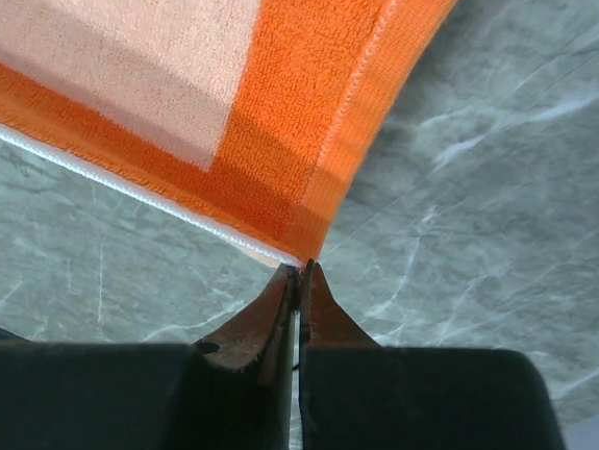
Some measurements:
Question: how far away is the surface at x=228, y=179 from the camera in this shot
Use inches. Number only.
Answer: 7.2

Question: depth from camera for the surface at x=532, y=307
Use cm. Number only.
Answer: 20.4

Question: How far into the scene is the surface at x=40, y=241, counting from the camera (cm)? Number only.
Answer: 26.5

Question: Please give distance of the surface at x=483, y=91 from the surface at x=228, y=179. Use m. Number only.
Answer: 0.109

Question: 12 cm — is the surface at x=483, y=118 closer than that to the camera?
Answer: no

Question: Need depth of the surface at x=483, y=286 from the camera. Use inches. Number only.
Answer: 8.0

